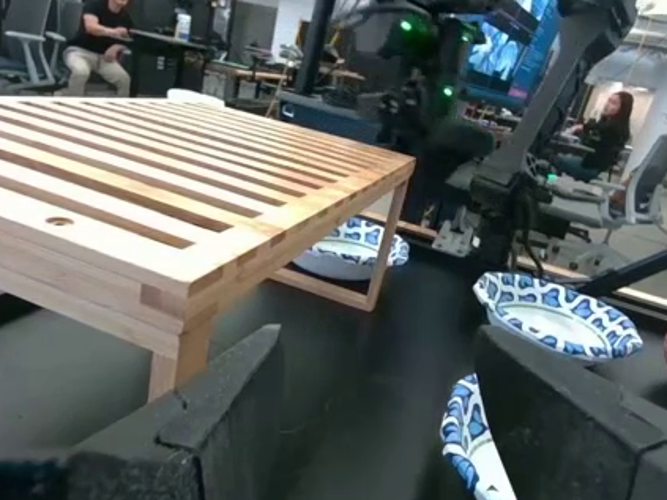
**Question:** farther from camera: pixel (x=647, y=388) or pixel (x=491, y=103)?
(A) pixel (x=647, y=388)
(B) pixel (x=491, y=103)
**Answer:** (B)

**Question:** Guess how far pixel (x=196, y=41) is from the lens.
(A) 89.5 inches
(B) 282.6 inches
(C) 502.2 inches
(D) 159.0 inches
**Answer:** (D)

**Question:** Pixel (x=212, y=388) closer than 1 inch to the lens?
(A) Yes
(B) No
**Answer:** (B)

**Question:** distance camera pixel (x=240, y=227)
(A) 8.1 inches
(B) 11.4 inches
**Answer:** (A)

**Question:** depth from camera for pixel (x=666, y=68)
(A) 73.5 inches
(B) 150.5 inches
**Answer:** (B)

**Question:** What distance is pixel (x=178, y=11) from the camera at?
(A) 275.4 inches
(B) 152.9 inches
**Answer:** (B)

